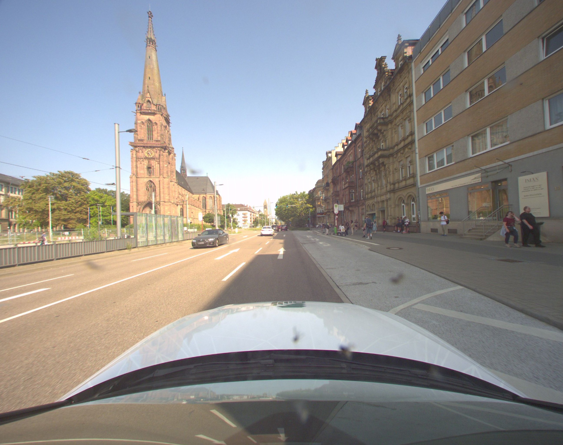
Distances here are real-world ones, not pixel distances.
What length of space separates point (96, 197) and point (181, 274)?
74.4 m

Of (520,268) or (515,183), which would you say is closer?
(520,268)

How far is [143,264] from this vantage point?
30.4ft

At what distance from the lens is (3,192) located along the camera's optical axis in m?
70.2

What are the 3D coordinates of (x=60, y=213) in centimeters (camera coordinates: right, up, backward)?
(-5813, 207, -5447)

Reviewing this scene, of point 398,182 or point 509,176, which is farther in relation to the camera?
point 398,182

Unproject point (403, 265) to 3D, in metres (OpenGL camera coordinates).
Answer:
(3.85, -1.41, -6.84)

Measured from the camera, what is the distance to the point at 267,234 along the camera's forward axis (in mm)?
29659

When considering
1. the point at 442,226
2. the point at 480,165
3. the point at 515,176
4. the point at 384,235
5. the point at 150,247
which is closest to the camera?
the point at 515,176

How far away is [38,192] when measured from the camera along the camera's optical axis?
2197 inches

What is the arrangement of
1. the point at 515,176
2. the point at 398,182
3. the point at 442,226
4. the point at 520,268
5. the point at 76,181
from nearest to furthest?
1. the point at 520,268
2. the point at 515,176
3. the point at 442,226
4. the point at 398,182
5. the point at 76,181

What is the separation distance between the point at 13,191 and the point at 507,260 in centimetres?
12423

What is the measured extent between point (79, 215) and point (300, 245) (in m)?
72.3

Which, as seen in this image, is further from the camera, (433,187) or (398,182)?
(398,182)

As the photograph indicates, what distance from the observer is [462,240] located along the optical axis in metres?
12.3

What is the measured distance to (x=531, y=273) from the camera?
4.96m

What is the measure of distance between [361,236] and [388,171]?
10.5m

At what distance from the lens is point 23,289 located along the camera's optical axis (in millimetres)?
5718

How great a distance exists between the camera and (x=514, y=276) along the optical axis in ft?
15.8

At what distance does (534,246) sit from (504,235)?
1.07 metres

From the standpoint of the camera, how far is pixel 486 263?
21.0 ft

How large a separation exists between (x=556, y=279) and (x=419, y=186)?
17.9 m

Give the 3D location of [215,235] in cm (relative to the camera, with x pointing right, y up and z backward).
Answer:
(-557, -110, -1679)
